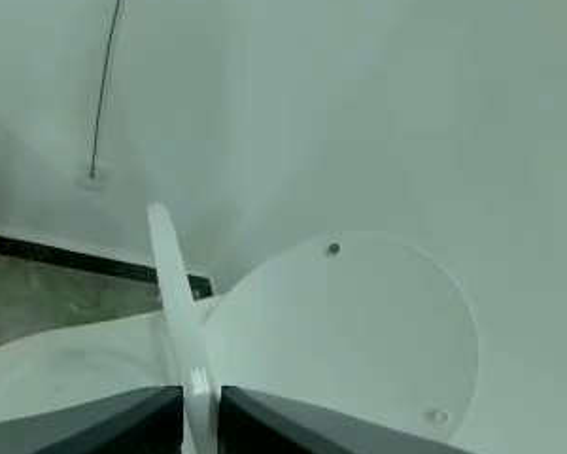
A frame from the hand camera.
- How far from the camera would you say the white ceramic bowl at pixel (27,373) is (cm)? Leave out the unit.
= 29.7
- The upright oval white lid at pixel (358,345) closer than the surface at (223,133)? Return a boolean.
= true
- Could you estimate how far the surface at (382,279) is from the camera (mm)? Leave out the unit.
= 368
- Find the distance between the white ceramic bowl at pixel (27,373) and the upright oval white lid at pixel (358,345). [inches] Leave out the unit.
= 19.8
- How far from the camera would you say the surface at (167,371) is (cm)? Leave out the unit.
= 40.6
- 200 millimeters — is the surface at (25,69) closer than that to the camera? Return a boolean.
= false
